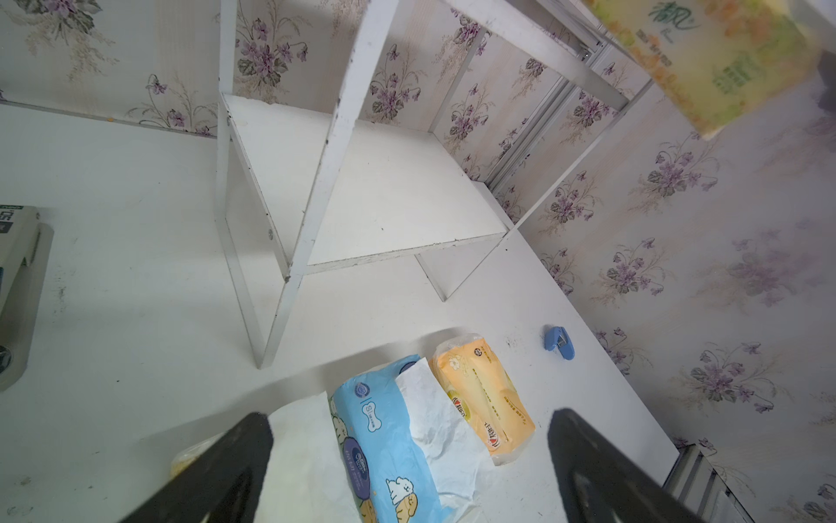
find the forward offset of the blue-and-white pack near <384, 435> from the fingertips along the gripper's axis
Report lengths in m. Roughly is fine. 0.11 m
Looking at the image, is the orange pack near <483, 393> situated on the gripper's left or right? Right
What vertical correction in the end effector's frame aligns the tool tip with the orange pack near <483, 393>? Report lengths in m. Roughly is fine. Down: 0.23 m
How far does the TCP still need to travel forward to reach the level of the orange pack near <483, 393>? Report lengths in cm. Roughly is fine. 20 cm
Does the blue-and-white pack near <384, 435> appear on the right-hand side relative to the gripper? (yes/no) No
